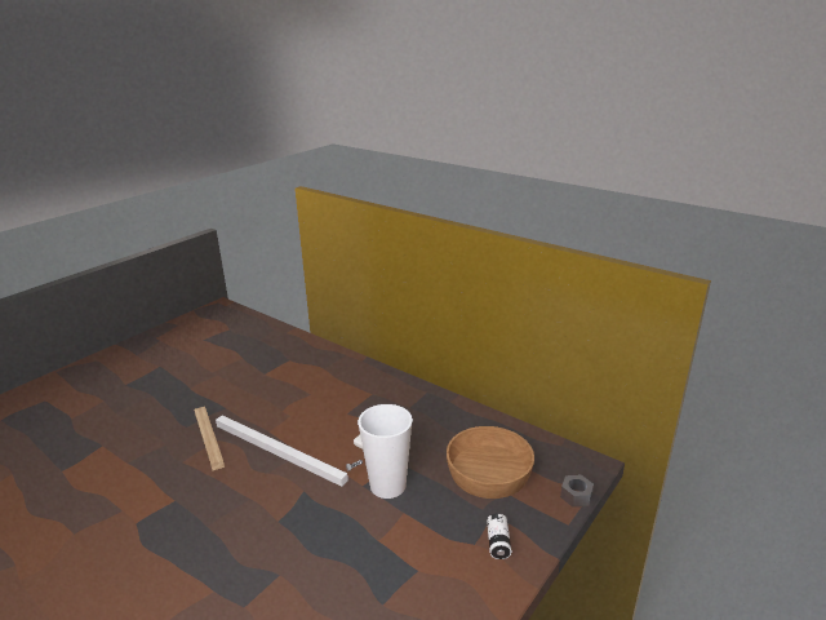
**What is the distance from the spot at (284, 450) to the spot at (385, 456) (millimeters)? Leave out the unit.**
195

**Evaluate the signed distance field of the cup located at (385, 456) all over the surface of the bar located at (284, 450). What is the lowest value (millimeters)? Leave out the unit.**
32

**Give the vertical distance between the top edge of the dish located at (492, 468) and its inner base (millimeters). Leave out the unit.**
29

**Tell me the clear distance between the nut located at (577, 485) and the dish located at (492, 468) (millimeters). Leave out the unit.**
45

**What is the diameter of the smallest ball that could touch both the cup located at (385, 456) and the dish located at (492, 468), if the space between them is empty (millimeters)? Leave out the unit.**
58

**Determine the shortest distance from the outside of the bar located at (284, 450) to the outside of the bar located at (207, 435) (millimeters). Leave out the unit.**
9

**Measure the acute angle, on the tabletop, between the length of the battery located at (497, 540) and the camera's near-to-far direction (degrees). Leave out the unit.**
2

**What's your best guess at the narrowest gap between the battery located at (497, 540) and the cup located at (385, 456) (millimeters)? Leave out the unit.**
126

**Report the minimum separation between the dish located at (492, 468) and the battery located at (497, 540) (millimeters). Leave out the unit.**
46

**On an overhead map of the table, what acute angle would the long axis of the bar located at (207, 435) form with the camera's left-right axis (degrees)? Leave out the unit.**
63

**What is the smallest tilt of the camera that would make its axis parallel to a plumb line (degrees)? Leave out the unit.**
63

